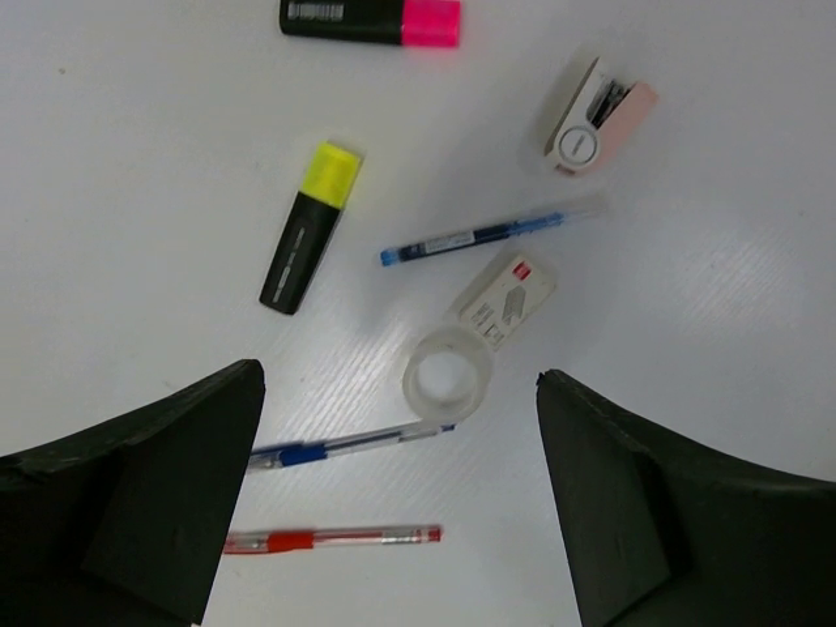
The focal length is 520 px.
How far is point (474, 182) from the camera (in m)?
0.311
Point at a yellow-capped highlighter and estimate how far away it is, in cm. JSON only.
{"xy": [308, 226], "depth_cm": 30.3}
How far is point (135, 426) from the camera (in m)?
0.093
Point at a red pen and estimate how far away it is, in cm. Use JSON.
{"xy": [333, 536], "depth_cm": 33.8}
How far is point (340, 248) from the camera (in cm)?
31.9
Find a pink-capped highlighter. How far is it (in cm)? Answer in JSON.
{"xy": [372, 21], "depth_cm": 28.9}
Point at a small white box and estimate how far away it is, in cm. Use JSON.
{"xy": [507, 294], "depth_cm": 30.4}
